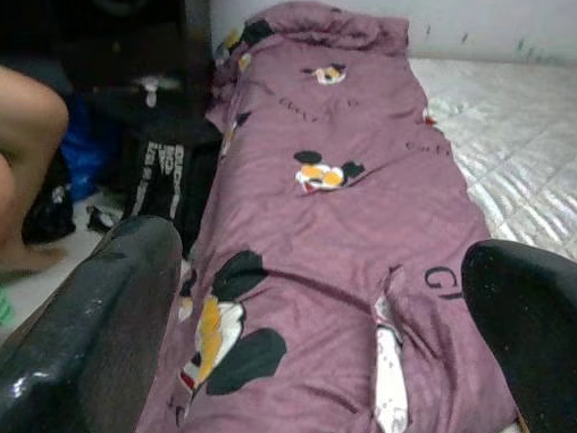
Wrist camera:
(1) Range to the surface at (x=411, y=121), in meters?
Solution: It's roughly 0.991 m from the lens.
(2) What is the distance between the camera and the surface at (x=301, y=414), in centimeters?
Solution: Approximately 42.1 cm.
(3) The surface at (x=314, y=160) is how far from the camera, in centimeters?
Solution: Roughly 85.7 cm.
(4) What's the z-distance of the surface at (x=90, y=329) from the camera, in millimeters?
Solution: The camera is 61 mm from the surface at (x=90, y=329).
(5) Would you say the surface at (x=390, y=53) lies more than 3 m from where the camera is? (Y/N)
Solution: N
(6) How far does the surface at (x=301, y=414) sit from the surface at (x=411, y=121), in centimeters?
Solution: roughly 73.3 cm
